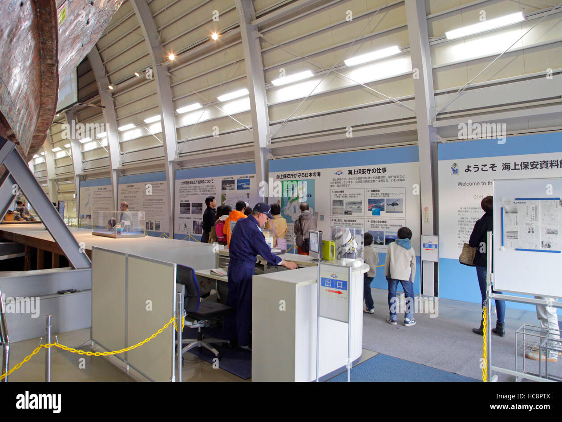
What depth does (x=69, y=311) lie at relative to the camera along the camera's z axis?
4.27 metres

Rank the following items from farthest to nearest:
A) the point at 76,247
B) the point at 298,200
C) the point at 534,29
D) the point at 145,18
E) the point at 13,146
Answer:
1. the point at 145,18
2. the point at 298,200
3. the point at 534,29
4. the point at 76,247
5. the point at 13,146

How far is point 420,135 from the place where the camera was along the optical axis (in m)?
5.74

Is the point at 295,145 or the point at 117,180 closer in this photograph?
the point at 295,145

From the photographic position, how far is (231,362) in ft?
11.0

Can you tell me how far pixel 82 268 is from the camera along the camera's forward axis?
4386 millimetres

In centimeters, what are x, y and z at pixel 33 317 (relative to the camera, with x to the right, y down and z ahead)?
(-284, 122, 404)

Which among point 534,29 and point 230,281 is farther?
point 534,29

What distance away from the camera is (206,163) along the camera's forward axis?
10.3 metres

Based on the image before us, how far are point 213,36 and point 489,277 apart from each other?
7.84m

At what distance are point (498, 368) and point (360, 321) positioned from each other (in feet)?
3.79

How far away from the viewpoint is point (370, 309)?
16.4ft

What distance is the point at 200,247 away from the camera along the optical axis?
4.89m

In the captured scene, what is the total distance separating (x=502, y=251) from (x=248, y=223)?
2249 mm

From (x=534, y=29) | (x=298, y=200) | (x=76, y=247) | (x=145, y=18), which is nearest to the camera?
(x=76, y=247)

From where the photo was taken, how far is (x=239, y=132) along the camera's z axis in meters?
9.17

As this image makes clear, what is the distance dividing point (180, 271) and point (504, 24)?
5.77 metres

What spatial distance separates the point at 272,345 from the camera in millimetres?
2762

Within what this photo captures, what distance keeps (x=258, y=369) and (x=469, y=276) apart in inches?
157

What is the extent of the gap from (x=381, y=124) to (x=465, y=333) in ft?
13.1

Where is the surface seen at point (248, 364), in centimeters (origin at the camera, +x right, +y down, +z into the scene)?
(-30, 145, 332)

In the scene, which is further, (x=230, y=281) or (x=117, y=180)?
(x=117, y=180)

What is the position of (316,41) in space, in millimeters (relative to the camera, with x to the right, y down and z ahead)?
(733, -3514, 7281)
